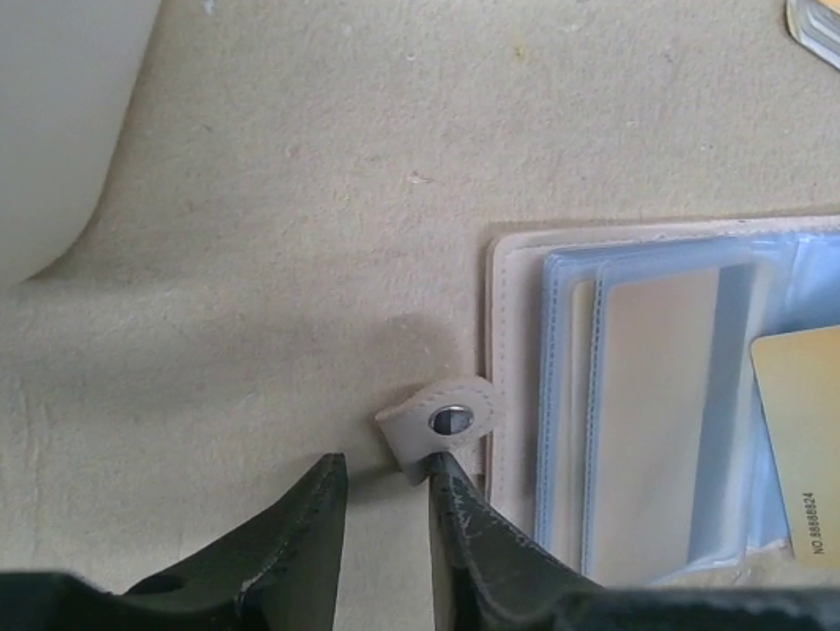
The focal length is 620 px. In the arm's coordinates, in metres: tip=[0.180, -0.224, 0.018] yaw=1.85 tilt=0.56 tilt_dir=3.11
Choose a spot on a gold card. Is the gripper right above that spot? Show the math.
Gold card: pixel (839, 385)
Spot straight below the gripper: (383, 455)
Offset right in the image ≈ 0.115 m
Offset up in the image ≈ 0.018 m
Image right, in the arm's axes = (cos(yaw), sin(yaw)) = (cos(1.85), sin(1.85)) = (-0.276, 0.961)
Image up, in the arm's axes = (-sin(yaw), cos(yaw)) = (-0.961, -0.276)
Move = offset right · image right + offset up · image up = 0.115 · (-0.276, 0.961) + 0.018 · (-0.961, -0.276) = (-0.049, 0.106) m
New position = tip + move = (0.180, -0.224) + (-0.049, 0.106) = (0.131, -0.118) m
Distance to move = √((-0.049)² + 0.106²) = 0.117 m
Lined up (within 0.02 m)? 0.117 ≥ 0.02, so no
